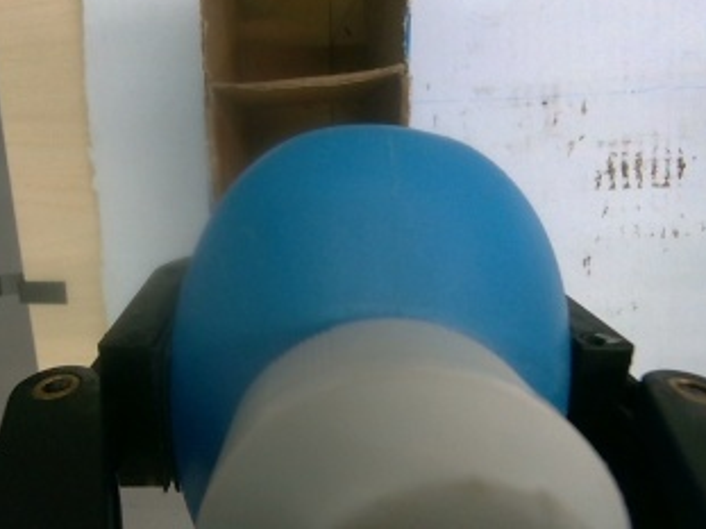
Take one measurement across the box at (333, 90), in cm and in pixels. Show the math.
Real span ≈ 9.8 cm
Edge pixels: (205, 90), (407, 90)
Span in the image = 407 - 205 = 202 px
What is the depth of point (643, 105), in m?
0.39
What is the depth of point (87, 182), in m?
0.43
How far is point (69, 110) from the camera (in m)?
0.42
